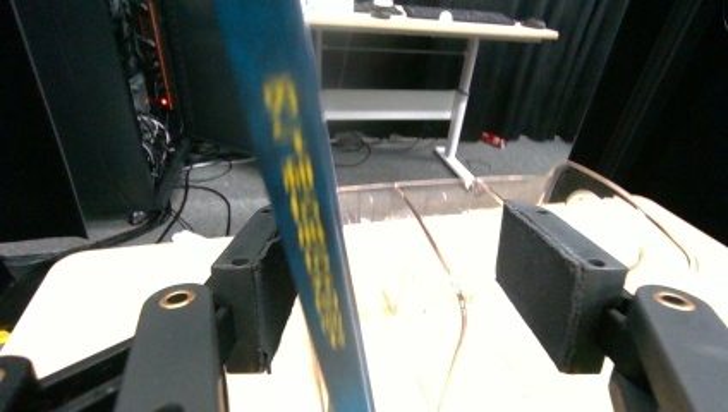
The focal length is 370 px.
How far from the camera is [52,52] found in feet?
3.447

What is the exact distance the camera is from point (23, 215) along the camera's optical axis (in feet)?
3.439

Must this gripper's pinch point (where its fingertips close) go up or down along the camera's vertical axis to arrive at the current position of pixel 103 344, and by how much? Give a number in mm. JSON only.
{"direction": "down", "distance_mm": 107}

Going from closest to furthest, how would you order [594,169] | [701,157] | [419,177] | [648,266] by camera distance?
[648,266] → [701,157] → [594,169] → [419,177]

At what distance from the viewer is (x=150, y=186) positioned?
53.16 inches

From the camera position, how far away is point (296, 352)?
318 mm

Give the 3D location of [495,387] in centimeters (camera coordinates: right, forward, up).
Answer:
(10.6, 30.2, -14.7)

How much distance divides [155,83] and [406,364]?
1.732 meters

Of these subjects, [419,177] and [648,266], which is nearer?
[648,266]

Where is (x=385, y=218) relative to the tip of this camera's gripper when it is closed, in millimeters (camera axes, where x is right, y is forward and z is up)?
(8, 206, -3)

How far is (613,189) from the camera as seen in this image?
11.57 inches

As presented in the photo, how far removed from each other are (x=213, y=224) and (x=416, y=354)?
4.381ft

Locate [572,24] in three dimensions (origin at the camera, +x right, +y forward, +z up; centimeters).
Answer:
(117.6, 209.6, 103.3)

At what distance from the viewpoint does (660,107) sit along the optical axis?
1.258 m

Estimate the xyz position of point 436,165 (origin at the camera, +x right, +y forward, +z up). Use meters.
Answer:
(0.386, 2.003, 0.222)

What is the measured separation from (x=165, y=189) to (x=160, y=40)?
635 mm

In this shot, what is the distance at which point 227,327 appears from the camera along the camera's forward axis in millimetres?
68

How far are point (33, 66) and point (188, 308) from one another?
116.5 cm

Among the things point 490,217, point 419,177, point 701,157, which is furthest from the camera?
point 419,177

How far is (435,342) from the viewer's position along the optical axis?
332 mm

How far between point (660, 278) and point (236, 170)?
180.1 centimetres

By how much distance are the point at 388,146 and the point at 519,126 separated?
0.877 m

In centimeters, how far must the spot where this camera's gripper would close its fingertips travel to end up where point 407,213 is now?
20.1

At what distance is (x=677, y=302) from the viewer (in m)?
0.064

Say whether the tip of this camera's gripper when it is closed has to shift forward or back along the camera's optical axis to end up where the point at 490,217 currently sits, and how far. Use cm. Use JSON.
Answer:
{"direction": "forward", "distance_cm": 22.5}

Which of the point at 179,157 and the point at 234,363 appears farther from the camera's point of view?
the point at 179,157

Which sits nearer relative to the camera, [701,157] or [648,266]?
[648,266]
